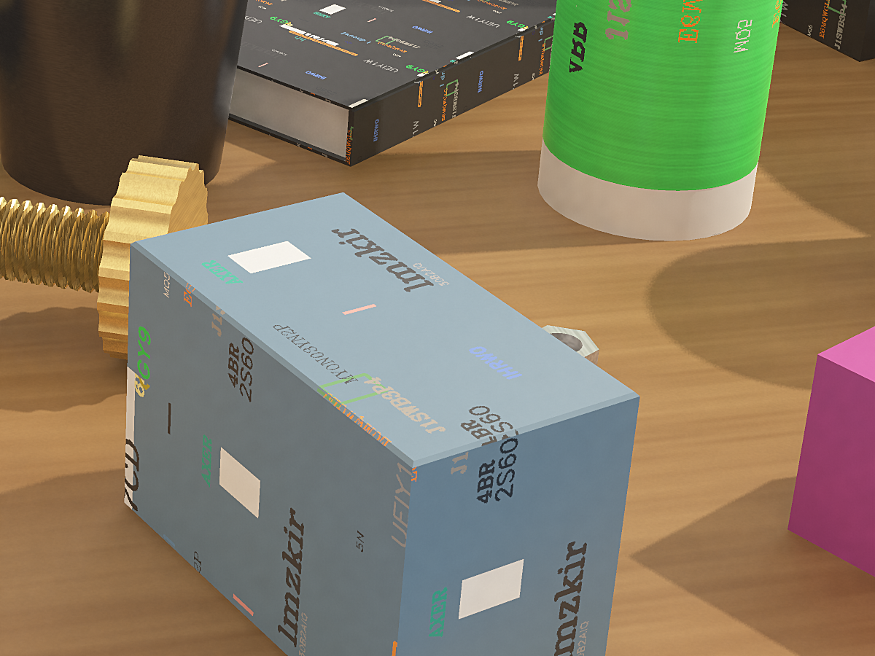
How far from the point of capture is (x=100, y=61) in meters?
0.64

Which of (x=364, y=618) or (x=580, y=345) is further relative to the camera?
(x=580, y=345)

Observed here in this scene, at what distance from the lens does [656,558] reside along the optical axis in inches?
21.08

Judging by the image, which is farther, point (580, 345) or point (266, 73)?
point (266, 73)

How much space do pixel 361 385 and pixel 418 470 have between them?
1.11 inches

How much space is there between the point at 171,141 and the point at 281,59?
0.07 meters

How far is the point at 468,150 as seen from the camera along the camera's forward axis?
28.17 inches

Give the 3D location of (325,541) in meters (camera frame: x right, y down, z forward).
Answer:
(-0.021, 0.040, 0.470)

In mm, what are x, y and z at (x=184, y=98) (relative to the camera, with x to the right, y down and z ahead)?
(-67, -60, 655)

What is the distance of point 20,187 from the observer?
671 millimetres

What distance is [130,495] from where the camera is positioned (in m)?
0.53

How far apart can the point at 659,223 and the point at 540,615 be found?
213 millimetres

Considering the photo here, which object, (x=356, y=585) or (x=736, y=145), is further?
(x=736, y=145)

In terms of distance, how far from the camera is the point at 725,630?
514 mm

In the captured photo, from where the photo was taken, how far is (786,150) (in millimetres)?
733

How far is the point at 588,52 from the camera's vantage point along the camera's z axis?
0.66m

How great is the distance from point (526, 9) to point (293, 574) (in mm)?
325

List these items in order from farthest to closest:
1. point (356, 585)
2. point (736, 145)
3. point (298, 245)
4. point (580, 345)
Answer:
point (736, 145) → point (580, 345) → point (298, 245) → point (356, 585)

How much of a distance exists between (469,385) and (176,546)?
89mm

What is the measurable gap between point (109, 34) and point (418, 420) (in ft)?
0.72

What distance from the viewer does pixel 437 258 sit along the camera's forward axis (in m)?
0.51

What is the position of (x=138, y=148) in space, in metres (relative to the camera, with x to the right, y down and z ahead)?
(-0.079, -0.047, 0.657)

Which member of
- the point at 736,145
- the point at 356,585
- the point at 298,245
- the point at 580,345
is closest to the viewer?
the point at 356,585
